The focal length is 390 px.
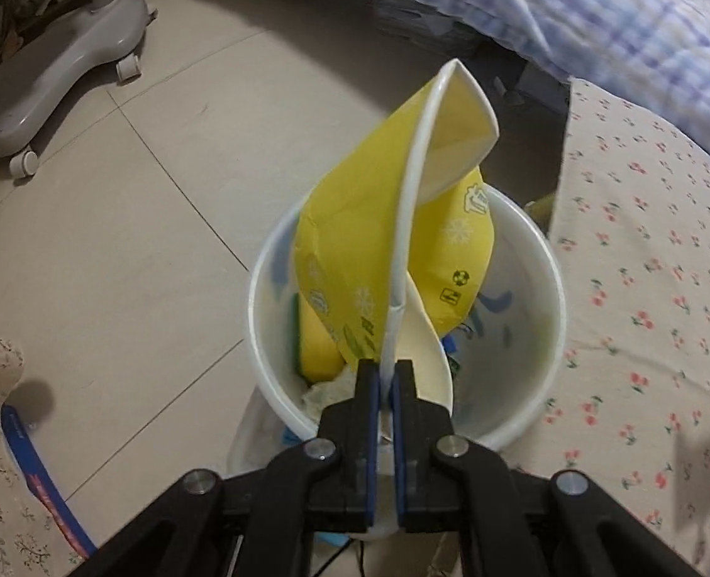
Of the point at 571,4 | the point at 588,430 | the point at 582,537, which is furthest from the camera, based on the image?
the point at 571,4

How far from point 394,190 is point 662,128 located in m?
0.41

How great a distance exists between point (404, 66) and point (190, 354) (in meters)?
0.72

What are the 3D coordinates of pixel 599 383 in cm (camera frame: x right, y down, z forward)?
(14.5, 5.9, 19.4)

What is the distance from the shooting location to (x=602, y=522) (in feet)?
0.16

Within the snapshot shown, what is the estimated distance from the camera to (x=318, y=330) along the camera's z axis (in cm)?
25.9

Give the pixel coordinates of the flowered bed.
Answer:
[683,288]

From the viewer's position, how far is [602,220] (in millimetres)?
245

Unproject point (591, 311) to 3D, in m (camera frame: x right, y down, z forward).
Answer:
(0.150, 0.016, 0.214)

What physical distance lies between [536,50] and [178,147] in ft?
2.00

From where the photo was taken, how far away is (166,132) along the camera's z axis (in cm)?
62.8

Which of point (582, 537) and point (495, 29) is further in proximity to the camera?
point (495, 29)

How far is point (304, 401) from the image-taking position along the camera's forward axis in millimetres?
213

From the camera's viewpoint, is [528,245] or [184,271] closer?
[528,245]

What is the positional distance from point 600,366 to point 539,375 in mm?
50

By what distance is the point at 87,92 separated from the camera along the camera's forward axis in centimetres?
66.4

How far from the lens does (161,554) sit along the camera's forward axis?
0.168 feet

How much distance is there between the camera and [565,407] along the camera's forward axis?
0.19 m

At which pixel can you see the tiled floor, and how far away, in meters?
(148, 232), 0.548 meters
